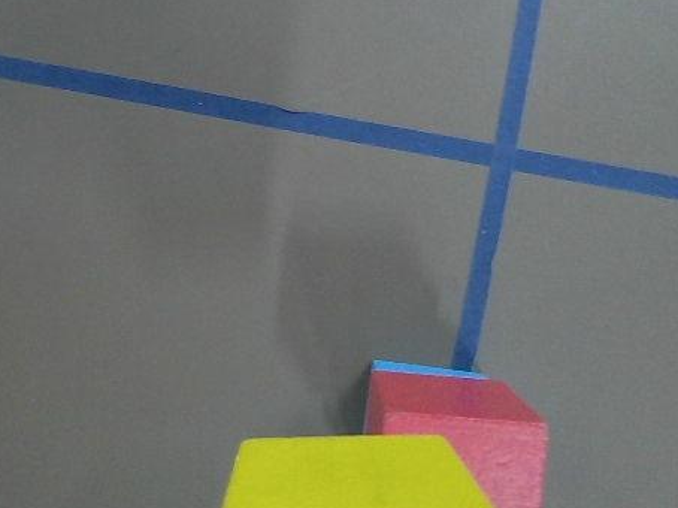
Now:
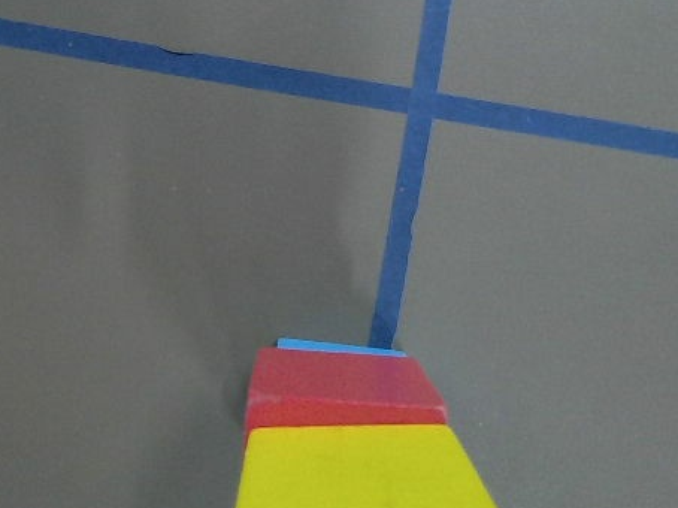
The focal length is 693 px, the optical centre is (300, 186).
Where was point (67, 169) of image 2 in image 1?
[194, 209]
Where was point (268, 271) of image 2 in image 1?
[365, 301]
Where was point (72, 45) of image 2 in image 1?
[201, 103]
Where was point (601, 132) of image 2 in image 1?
[659, 185]
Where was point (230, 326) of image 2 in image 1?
[332, 348]
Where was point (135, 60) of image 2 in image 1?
[254, 117]
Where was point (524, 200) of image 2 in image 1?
[591, 244]
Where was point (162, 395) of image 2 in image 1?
[271, 407]
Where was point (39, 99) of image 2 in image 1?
[172, 149]
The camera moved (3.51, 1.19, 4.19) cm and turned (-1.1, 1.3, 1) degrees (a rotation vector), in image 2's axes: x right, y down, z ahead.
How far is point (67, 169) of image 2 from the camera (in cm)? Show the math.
Match in image 1: (194, 209)
Lens distortion: small
Without the rotation = (194, 209) rotated by (1.1, -1.3, -1) degrees = (178, 198)
Shift in x = 178 - 67 = 111 px
Pixels from centre = 178 - 300 = -122 px
Depth = (focal length * move right - pixels from centre * move ahead) / shift = (693 * 3.51 - (-122) * 4.19) / 111 = (2432.43 - (-511.18)) / 111 = 2943.61 / 111 = 26.5 cm
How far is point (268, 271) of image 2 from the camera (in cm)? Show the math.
Match in image 1: (365, 301)
Lens distortion: small
Without the rotation = (365, 301) rotated by (1.1, -1.3, -1) degrees = (351, 286)
Shift in x = 351 - 268 = 83 px
Pixels from centre = 351 - 300 = 51 px
Depth = (focal length * move right - pixels from centre * move ahead) / shift = (693 * 3.51 - 51 * 4.19) / 83 = (2432.43 - 213.69) / 83 = 2218.74 / 83 = 26.7 cm
